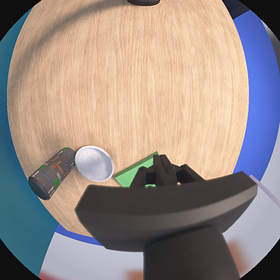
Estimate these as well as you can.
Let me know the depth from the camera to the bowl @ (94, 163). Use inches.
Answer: 9.2 in
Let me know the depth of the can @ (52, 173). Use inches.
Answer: 5.3 in
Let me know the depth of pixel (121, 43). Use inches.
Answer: 6.0 in
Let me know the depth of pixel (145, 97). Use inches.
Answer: 7.7 in
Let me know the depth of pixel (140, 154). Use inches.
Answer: 9.3 in
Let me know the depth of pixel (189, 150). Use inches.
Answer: 9.4 in
